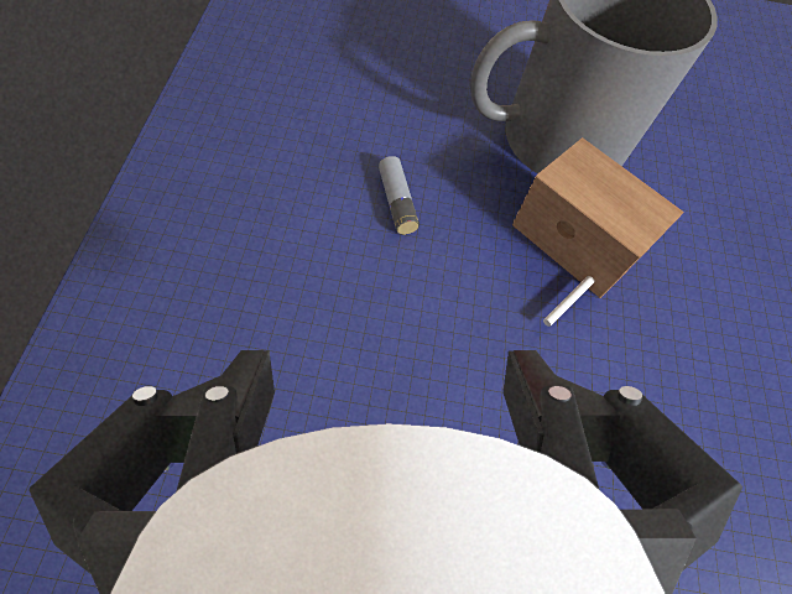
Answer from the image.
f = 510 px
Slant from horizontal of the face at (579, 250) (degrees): 90 deg
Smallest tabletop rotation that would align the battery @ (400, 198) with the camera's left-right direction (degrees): 77 deg
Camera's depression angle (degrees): 63 deg
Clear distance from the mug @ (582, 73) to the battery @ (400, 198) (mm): 57 mm
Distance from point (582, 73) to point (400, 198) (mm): 118 mm
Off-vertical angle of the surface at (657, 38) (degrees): 0 deg
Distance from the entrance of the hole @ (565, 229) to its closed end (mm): 4 mm
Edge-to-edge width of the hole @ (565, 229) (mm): 12 mm
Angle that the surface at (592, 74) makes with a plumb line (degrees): 0 deg
